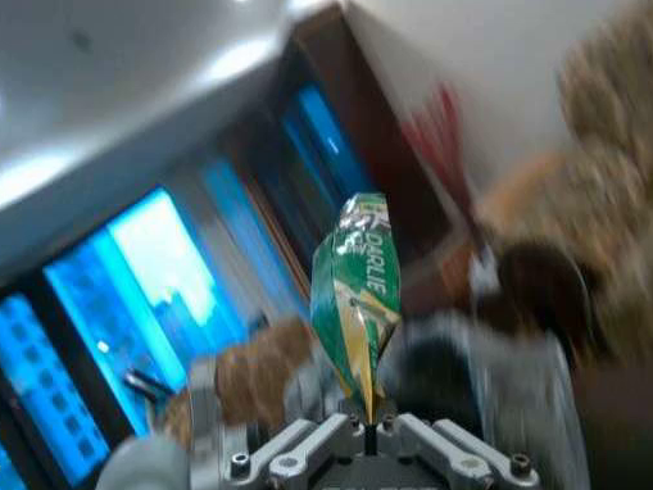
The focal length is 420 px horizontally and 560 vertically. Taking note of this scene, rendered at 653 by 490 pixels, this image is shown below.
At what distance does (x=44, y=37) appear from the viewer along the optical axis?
2292 millimetres

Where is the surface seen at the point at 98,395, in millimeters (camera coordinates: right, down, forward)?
(-1913, 951, 3514)

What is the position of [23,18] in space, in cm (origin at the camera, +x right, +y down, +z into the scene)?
(-148.0, -82.8, 213.5)

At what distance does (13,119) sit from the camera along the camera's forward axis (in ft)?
8.478

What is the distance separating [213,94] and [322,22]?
1.054 m

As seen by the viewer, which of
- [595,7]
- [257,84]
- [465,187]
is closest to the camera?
[595,7]

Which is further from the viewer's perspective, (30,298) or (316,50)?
(30,298)

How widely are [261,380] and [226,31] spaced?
2294 mm

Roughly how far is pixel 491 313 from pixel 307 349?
35.62 inches

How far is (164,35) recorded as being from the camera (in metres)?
2.943

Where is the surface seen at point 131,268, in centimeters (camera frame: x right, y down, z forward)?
(-178.4, 16.7, 388.1)

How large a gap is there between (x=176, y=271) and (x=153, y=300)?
0.291 metres

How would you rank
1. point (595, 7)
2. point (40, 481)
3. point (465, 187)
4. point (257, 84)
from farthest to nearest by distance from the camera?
point (257, 84)
point (40, 481)
point (465, 187)
point (595, 7)

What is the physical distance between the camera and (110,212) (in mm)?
3906

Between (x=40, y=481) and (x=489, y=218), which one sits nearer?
(x=489, y=218)

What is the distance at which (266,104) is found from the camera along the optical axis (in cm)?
350.4

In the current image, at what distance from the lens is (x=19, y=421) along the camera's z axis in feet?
10.637

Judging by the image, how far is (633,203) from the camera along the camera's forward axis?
5.105ft

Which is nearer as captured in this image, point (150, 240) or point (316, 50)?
point (316, 50)

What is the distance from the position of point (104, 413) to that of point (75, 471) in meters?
0.375

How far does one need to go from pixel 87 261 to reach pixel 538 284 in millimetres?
3662

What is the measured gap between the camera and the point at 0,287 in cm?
340.3

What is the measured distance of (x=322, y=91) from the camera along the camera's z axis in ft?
9.490
